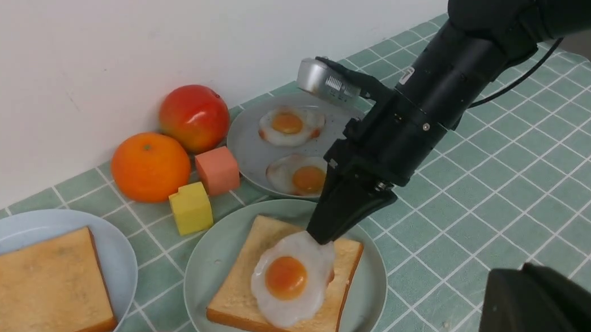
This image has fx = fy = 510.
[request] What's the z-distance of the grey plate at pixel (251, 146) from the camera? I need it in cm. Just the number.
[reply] 62.2
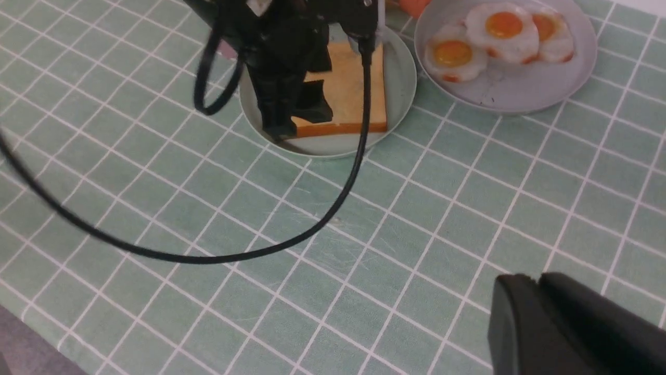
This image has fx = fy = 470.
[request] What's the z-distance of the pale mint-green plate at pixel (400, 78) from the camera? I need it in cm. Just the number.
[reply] 50.5
